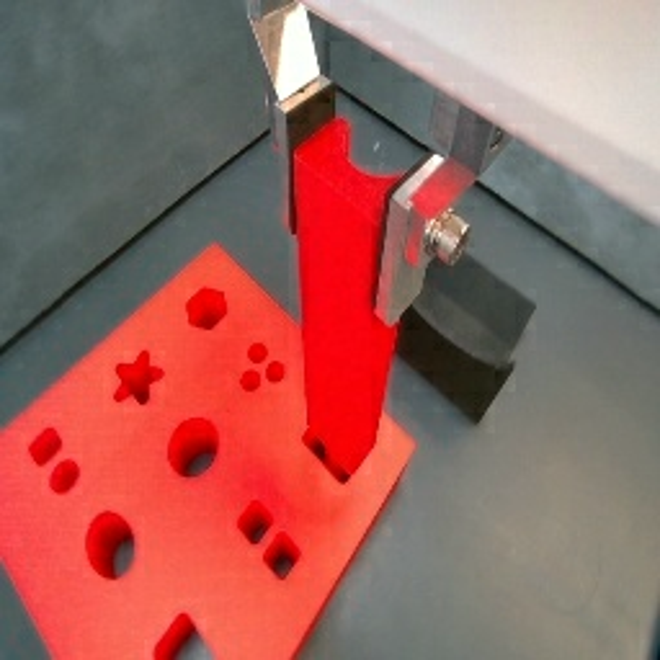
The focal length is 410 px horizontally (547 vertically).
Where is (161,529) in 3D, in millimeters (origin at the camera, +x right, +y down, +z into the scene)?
(-107, 98, 266)

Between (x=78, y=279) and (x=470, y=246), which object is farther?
(x=470, y=246)

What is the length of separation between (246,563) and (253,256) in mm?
252

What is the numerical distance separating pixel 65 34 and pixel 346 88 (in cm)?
34.8

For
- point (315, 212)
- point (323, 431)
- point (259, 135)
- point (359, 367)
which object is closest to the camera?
point (315, 212)

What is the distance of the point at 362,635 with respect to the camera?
29.1 cm

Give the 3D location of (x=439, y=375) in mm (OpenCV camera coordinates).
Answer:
(108, 29, 372)

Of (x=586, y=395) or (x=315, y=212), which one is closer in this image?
(x=315, y=212)

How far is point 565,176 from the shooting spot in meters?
0.450

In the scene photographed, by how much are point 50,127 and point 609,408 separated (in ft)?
1.887

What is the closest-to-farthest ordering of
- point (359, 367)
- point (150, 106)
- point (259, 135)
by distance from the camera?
point (359, 367)
point (150, 106)
point (259, 135)

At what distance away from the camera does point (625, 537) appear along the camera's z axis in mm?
333

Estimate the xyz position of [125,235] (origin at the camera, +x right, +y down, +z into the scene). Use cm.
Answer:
(-21.0, -7.8, 42.8)

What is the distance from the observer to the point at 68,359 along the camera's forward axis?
37.2 centimetres

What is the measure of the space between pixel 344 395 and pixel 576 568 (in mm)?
260

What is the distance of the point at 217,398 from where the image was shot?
311 millimetres

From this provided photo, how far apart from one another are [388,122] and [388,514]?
410 millimetres

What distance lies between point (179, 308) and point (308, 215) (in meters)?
0.237

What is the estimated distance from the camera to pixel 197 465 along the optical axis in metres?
0.327

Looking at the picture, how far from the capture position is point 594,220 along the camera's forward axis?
44.5 cm

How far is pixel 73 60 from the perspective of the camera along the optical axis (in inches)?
15.48

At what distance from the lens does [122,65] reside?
0.420 meters

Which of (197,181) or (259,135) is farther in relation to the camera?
(259,135)
